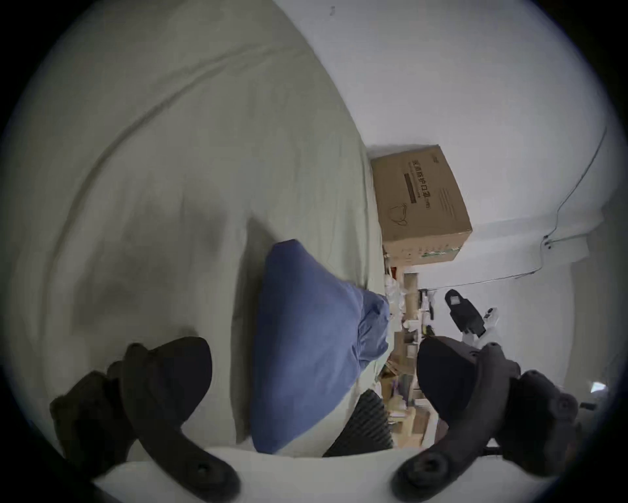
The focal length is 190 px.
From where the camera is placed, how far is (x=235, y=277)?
4.56 inches

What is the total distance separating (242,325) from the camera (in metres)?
0.11

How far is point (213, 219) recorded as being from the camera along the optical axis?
4.14 inches

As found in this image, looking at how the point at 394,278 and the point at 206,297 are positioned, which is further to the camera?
the point at 394,278

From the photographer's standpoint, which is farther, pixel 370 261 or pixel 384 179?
pixel 384 179

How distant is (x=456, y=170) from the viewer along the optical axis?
1041 mm

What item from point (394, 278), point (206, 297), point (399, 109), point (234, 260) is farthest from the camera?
point (394, 278)

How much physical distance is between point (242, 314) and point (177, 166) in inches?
4.08

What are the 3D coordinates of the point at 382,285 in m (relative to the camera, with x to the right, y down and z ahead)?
(0.298, 0.145, 0.767)

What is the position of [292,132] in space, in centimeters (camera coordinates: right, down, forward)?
(-2.8, -15.9, 21.3)

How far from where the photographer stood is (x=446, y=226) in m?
0.77

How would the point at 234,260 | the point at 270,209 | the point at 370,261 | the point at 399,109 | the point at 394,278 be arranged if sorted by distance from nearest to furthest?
the point at 234,260 < the point at 270,209 < the point at 370,261 < the point at 399,109 < the point at 394,278

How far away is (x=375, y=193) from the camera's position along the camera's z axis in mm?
938

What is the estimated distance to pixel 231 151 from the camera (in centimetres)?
12.2

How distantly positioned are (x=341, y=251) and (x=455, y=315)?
0.941 feet

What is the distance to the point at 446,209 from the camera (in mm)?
790

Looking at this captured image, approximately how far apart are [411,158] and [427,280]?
2.20 meters

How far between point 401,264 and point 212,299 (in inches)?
52.36

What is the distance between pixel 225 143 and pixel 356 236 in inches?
13.42

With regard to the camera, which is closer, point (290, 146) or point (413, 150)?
point (290, 146)

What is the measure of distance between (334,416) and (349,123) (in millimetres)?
923

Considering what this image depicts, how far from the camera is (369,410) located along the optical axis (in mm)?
370

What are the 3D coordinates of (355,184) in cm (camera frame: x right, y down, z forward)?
(11.4, -19.1, 49.1)
